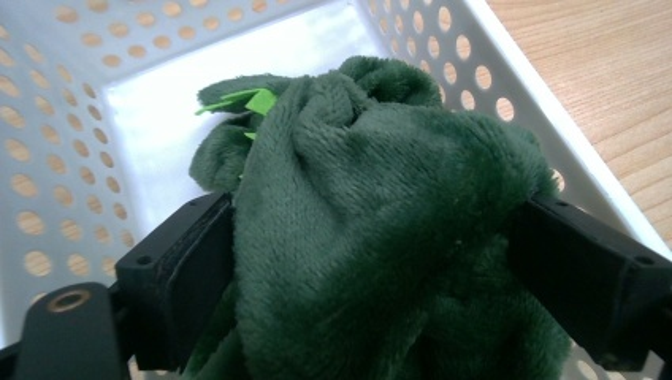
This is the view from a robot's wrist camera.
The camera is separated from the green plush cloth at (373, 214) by 2.5 inches.
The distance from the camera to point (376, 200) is 2.6 inches.
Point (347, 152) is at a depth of 2.8 inches.
